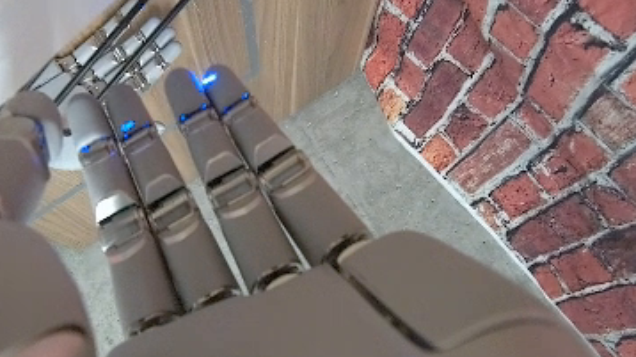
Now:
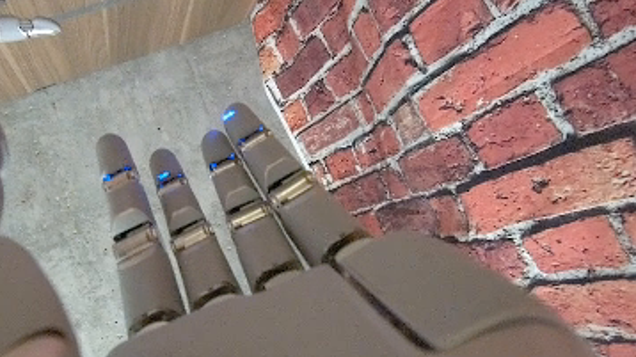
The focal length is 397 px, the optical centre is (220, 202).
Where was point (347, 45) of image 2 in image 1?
[487, 55]
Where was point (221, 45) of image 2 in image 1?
[334, 103]
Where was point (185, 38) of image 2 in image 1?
[295, 107]
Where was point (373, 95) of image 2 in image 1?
[543, 101]
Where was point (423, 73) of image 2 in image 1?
[621, 51]
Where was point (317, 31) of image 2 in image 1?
[442, 53]
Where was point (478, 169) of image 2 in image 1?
out of view
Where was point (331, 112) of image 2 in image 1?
[486, 138]
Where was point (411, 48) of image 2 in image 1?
[589, 27]
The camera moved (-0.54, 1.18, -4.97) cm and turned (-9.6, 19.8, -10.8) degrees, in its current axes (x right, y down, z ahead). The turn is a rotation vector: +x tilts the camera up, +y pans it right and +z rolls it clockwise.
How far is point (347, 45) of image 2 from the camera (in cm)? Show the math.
Same point in image 1: (487, 55)
Lens distortion: small, but non-square pixels can throw off triangulation
Estimated depth ≈ 71.7 cm
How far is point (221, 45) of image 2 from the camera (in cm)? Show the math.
Same point in image 1: (334, 103)
Lens distortion: small, but non-square pixels can throw off triangulation
Estimated depth ≈ 90.2 cm
